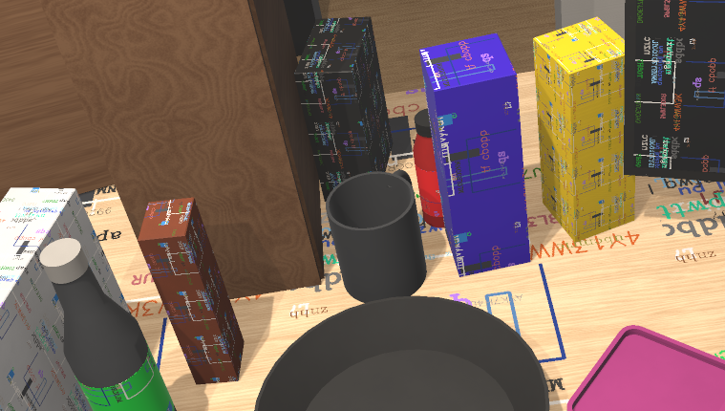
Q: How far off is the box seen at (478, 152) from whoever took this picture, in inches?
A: Looks like 34.9 inches.
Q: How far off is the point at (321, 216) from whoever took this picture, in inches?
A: Looks like 42.5 inches.
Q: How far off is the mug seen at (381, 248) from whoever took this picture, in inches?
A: Looks like 36.2 inches.
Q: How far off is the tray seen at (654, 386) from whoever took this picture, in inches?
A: Looks like 33.1 inches.
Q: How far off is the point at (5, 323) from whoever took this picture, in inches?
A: Looks like 29.3 inches.
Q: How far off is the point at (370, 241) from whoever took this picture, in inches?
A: Looks like 36.0 inches.
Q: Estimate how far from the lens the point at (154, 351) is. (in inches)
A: That's 38.2 inches.
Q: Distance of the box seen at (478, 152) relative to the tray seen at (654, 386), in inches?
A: 9.7 inches
